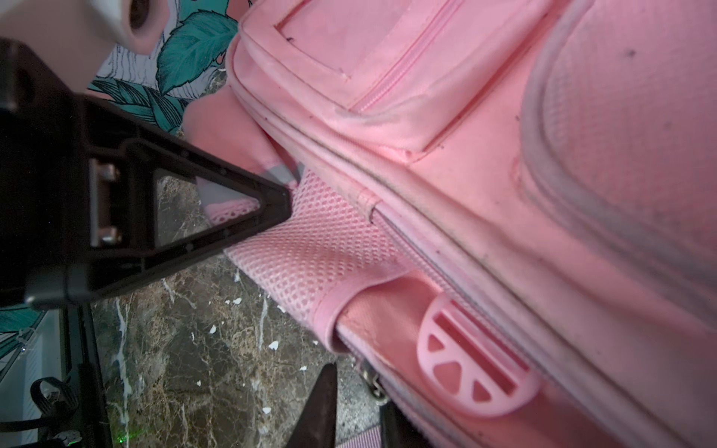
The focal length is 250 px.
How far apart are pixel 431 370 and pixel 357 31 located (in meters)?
0.153

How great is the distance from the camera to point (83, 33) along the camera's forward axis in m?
0.101

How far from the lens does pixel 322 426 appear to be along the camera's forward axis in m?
0.063

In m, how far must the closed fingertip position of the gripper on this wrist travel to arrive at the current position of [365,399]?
0.053

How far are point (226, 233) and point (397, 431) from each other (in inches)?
3.78

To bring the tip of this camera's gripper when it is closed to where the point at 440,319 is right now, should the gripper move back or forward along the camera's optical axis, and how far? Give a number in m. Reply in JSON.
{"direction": "back", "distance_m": 0.017}

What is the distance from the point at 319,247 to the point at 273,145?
0.231 ft

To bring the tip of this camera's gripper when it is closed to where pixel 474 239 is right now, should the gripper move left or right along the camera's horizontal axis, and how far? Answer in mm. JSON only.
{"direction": "right", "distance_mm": 37}

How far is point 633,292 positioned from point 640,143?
0.040 metres

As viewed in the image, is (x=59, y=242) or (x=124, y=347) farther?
(x=124, y=347)

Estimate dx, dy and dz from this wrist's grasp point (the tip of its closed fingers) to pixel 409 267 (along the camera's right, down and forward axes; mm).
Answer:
(21, -38, -2)

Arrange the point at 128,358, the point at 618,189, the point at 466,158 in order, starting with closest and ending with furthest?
the point at 618,189, the point at 466,158, the point at 128,358

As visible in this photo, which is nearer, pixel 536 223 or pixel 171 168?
pixel 536 223

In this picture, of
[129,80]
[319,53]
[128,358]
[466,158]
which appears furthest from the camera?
[129,80]

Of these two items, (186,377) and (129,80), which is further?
(129,80)

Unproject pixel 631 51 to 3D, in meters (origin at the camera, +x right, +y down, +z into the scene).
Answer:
(0.088, -0.054, 0.081)

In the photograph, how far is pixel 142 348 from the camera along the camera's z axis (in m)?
0.246

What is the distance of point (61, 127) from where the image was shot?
78 mm

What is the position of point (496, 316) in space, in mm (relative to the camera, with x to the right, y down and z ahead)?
(40, 22, 71)

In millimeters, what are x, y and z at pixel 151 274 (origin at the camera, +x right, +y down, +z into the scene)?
(-75, 15, 93)

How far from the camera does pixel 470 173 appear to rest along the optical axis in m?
0.090

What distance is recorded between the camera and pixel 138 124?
93mm

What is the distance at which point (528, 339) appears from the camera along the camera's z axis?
2.63 inches

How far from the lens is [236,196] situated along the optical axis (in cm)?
12.3

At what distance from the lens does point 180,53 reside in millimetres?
402

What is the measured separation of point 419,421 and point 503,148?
0.086 m

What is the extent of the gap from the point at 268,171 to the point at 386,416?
0.377 feet
